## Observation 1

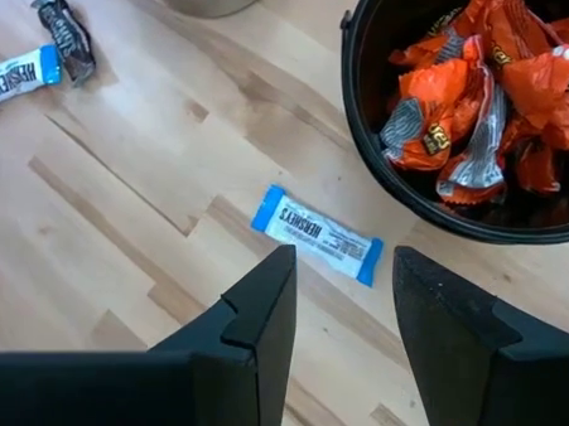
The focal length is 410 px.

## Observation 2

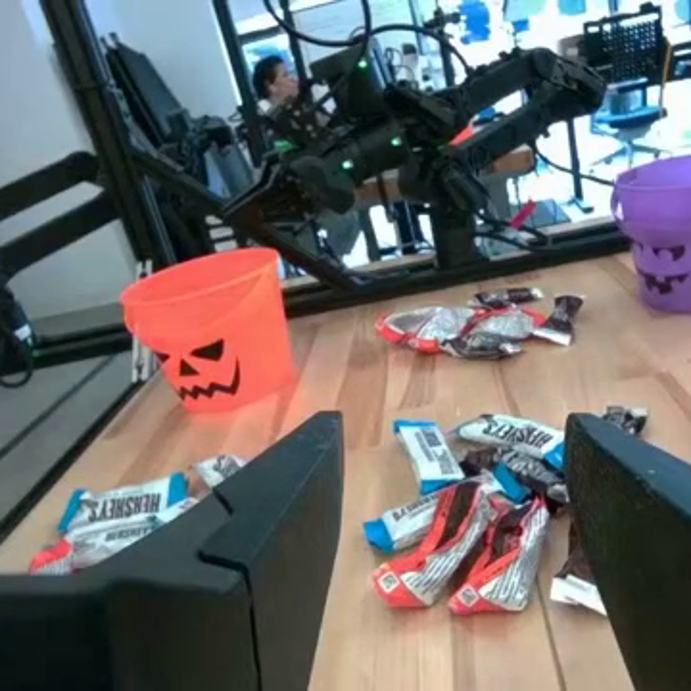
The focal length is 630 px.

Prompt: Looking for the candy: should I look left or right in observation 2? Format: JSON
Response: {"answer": "right"}

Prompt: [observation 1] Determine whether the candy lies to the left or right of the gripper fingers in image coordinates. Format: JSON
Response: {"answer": "left"}

